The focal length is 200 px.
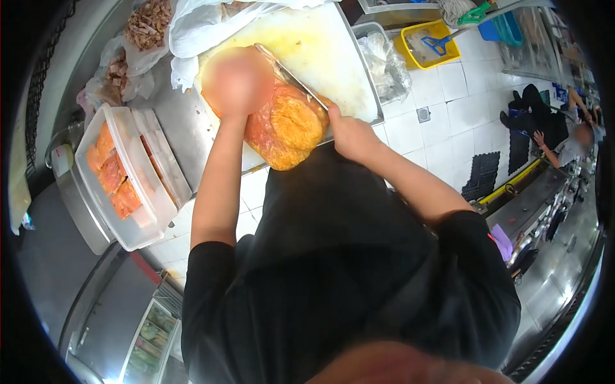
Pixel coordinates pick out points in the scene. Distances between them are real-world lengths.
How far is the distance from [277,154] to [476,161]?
197.8 cm

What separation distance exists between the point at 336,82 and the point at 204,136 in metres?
0.37

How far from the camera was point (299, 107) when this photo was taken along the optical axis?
35.8 centimetres

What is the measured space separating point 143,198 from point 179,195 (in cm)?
16.0

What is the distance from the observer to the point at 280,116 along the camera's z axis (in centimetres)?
36.5

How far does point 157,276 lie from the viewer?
5.884ft

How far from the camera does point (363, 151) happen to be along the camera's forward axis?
0.34m

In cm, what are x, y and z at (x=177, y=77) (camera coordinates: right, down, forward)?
(-34.6, -28.2, 36.6)

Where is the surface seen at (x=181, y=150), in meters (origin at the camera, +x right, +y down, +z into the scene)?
(-0.381, -0.102, 0.484)

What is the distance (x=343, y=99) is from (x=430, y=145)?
129.5 cm

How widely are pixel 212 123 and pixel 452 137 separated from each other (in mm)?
1697

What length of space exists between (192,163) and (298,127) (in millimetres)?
347

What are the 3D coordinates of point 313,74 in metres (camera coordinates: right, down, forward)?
(0.005, -0.249, 0.394)

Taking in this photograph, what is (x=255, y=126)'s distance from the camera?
381 mm

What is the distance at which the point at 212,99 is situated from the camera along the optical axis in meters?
0.34

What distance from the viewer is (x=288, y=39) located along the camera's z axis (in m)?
0.35

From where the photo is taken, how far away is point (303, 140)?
380 millimetres

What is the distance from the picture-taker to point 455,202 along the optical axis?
0.27 metres
